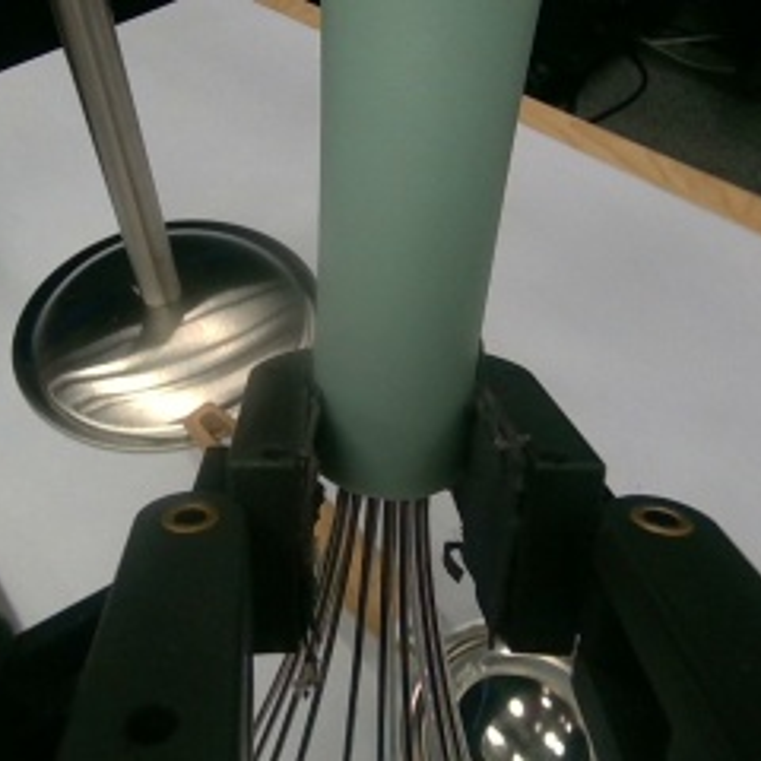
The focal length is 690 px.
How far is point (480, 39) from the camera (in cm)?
7.0
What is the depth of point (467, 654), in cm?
22.2
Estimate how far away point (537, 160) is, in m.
0.405
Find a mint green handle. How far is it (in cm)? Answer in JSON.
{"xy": [423, 55], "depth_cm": 7.1}
